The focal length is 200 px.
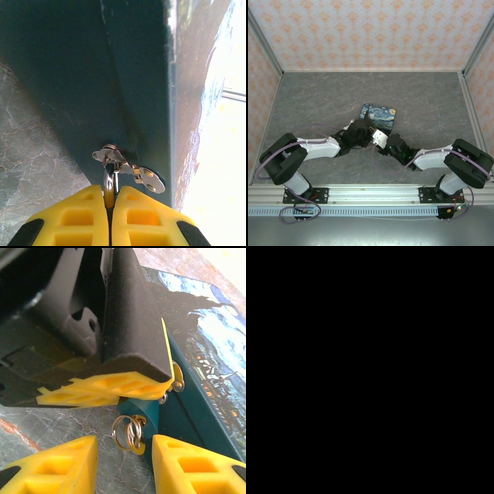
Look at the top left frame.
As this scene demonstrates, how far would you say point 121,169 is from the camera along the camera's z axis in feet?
0.326

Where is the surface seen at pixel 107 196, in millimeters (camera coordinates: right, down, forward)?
(-6, 30, 80)

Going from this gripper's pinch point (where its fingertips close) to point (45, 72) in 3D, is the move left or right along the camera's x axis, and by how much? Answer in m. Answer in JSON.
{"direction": "left", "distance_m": 0.024}

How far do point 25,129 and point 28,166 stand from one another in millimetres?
27

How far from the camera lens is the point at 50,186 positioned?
150mm

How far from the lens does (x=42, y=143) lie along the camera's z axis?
0.130 metres

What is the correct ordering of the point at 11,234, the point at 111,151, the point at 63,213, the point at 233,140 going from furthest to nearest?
1. the point at 233,140
2. the point at 11,234
3. the point at 111,151
4. the point at 63,213

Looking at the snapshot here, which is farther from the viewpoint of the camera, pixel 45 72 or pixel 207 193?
pixel 207 193

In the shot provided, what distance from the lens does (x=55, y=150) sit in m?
0.142

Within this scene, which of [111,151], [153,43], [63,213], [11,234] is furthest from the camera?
[11,234]

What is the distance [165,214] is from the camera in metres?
0.068

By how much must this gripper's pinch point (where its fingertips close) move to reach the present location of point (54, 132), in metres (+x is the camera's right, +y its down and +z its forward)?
(-0.041, -0.028, 0.042)

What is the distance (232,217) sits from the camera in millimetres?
590

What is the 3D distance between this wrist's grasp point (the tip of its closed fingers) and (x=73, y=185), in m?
0.092

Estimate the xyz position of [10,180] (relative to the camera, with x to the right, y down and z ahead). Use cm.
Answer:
(-6.9, 3.5, 11.8)

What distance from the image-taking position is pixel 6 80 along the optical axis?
97mm

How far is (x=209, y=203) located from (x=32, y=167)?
0.625m

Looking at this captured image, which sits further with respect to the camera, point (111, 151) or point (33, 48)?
point (111, 151)

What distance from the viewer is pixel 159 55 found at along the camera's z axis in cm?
4.7

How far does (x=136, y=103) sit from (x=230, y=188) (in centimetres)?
67.6

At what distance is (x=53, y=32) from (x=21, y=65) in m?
0.031

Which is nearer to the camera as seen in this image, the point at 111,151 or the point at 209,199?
the point at 111,151

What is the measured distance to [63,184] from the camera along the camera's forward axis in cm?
16.2

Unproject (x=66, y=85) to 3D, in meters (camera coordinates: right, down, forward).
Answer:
(-0.021, -0.014, 0.075)

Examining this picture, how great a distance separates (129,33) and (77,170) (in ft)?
0.479

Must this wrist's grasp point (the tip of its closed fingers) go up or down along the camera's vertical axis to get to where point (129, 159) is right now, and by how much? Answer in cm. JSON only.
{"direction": "up", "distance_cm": 1.8}

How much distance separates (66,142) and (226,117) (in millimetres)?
725
